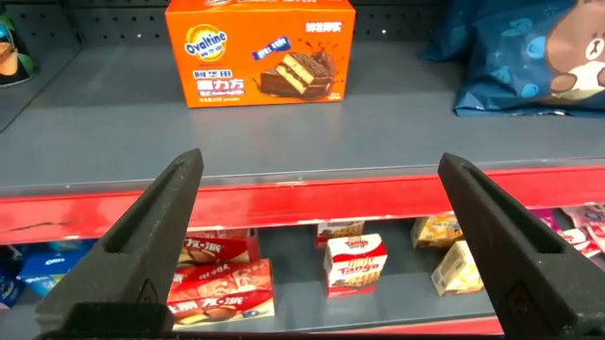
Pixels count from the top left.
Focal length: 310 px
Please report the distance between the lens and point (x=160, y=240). I'd say 8.7 cm.
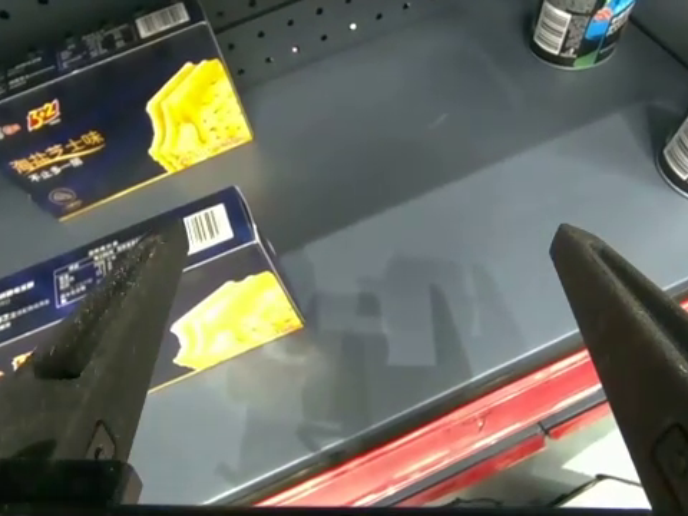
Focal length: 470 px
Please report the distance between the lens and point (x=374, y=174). I'd say 34.1 cm.
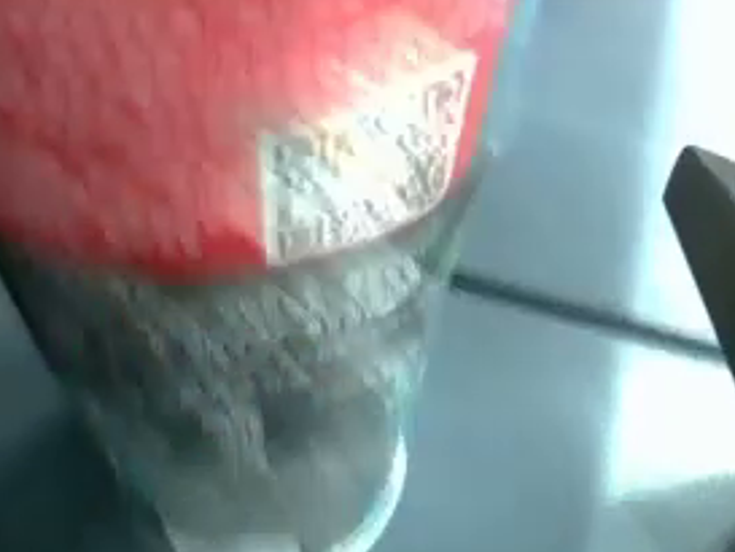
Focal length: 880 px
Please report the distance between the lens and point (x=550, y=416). I'd say 21.4 cm.
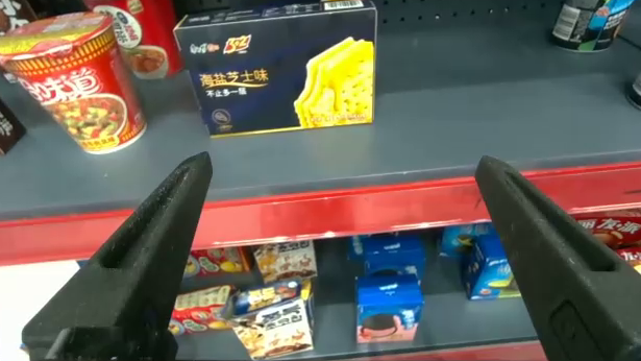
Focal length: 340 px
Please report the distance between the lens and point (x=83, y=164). I'd say 31.5 cm.
